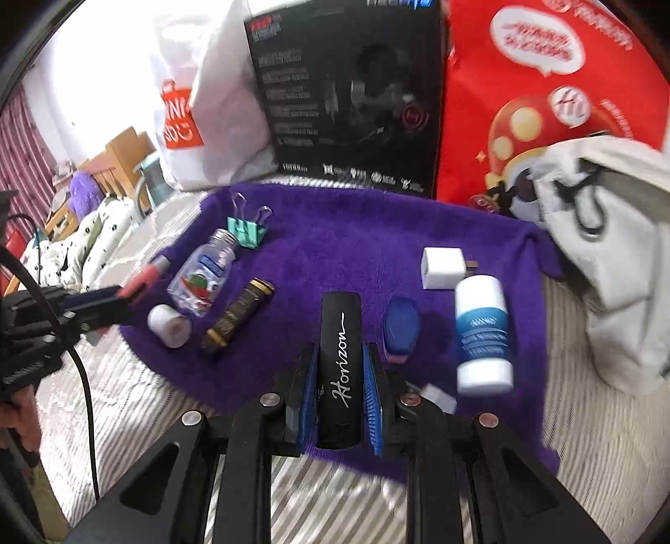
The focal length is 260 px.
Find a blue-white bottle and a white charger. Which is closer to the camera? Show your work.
Blue-white bottle: pixel (484, 331), depth ≈ 13.5 cm
White charger: pixel (442, 268), depth ≈ 17.6 cm
Comparison: 13.5 < 17.6
Answer: blue-white bottle
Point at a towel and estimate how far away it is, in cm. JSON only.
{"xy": [348, 243], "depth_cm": 23.5}
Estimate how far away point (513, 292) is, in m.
0.174
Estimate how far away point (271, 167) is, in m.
0.331
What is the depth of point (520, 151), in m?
0.153
